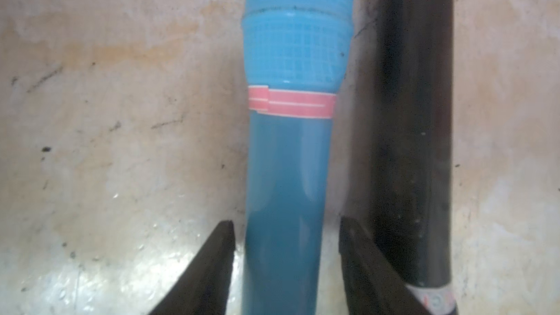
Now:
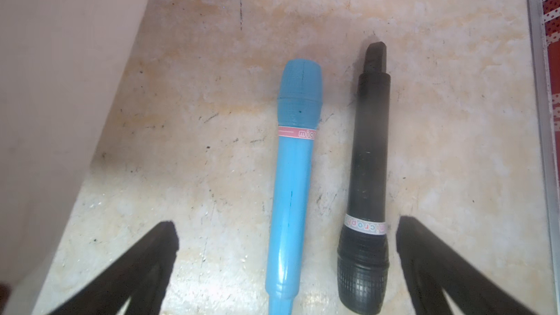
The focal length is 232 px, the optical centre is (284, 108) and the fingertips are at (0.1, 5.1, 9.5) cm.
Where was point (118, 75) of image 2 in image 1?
out of view
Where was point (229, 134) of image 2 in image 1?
[96, 115]
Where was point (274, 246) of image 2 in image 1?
out of view
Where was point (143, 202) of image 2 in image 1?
out of view
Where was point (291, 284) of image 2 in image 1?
out of view
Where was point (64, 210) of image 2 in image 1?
out of view
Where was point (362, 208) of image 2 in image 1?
[413, 260]
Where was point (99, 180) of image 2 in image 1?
out of view
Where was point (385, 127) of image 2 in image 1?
[448, 76]
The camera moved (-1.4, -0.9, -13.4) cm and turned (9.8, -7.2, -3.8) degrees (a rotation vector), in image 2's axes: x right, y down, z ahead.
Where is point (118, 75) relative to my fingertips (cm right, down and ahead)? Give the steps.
Same point in image 1: out of view, so can't triangulate
Depth ≈ 11.7 cm
Right of the camera ≈ -8.4 cm
Down from the camera ≈ -1.5 cm
From the fingertips = (right, down, depth) - fingertips = (-8.4, -1.5, 11.7) - (0.1, 5.1, 9.5) = (-8.5, -6.6, 2.2) cm
Between the fingers? no
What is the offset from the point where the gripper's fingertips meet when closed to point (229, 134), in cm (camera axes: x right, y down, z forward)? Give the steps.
Same point in image 1: (96, 115)
Lens distortion: small
With the camera's turn undone = (96, 115) rotated by (-9.8, 7.2, 3.8) degrees = (136, 142)
Disparity in x = 136 - 229 = -93 px
Pixels from centre = 136 - 284 = -148 px
Depth = (focal length * move right - pixels from centre * move ahead) / disparity = (232 * (-1.4) - (-148) * (-13.4)) / (-93) = (-324.8 - 1983.2) / (-93) = -2308 / (-93) = 24.8 cm
Right of the camera ≈ -5.9 cm
Down from the camera ≈ 2.6 cm
From the fingertips = (right, down, depth) - fingertips = (-5.9, 2.6, 24.8) - (0.1, 5.1, 9.5) = (-6.0, -2.5, 15.3) cm
Between the fingers? no
